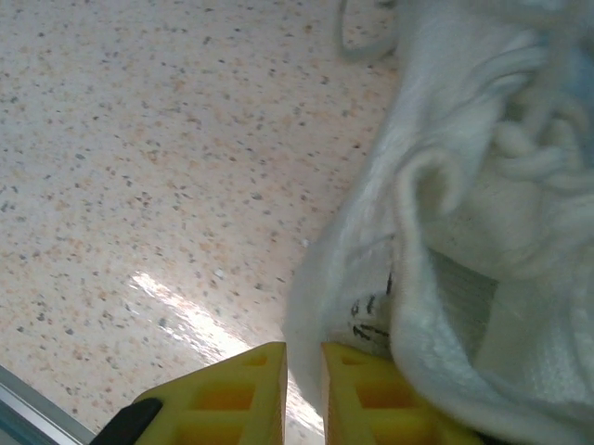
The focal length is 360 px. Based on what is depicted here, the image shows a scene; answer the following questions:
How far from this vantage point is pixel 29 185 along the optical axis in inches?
7.00

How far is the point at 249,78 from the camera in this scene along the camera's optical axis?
0.164 meters

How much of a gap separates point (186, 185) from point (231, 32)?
2.89 inches

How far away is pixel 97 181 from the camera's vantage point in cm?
17.3

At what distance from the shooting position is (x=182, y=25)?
169mm

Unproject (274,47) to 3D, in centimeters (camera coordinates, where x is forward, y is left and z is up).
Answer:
(16.3, 1.1, 8.0)

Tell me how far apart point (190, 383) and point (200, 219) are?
10.4 centimetres

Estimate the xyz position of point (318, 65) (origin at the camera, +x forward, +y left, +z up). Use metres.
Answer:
(0.160, -0.009, 0.071)

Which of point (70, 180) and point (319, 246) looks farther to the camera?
point (70, 180)

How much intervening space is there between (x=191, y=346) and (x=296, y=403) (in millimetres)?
53

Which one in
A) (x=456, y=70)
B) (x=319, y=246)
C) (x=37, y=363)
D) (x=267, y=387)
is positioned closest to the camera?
(x=267, y=387)

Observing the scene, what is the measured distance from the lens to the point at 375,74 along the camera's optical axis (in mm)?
156

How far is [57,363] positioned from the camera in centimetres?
17.3

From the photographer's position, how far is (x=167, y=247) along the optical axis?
16.7cm

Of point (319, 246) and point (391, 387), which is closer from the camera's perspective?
point (391, 387)

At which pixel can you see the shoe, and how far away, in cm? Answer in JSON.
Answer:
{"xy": [483, 186], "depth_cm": 11.9}

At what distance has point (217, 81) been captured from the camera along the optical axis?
166mm

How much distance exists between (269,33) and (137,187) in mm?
93
